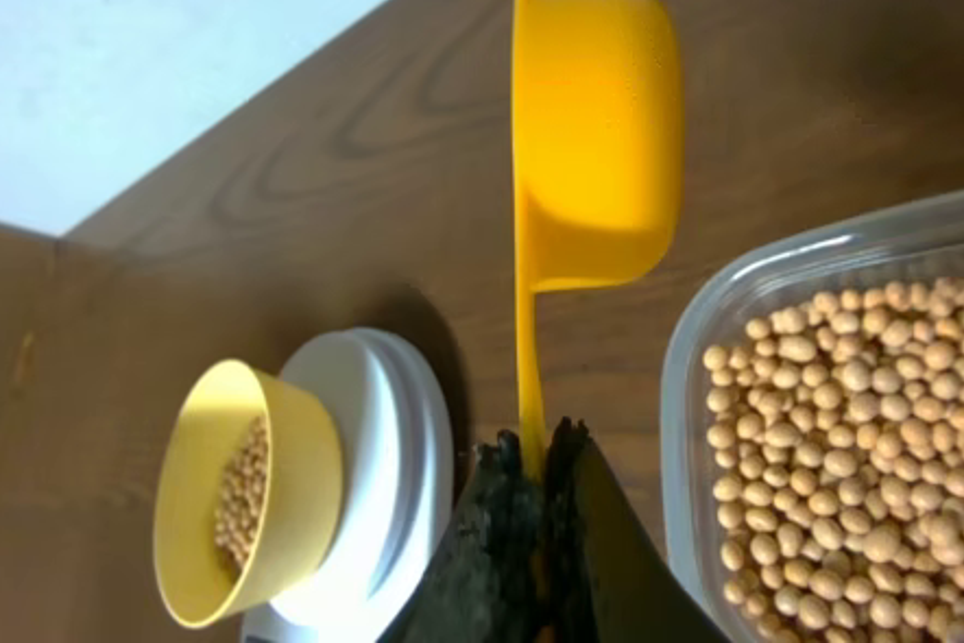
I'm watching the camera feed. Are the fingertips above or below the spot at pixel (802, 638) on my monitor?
Above.

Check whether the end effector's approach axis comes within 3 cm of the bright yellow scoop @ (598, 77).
No.

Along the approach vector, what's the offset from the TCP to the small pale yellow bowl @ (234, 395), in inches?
9 in.

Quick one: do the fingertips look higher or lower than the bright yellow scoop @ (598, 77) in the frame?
Lower.

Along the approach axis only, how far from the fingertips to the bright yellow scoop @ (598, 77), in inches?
2 in.

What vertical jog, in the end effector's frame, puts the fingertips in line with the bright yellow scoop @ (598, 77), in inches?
Up 2 in.

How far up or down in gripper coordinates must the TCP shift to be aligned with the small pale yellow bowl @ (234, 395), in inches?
Down 6 in.

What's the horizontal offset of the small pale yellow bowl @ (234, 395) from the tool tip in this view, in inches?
Left 6 in.

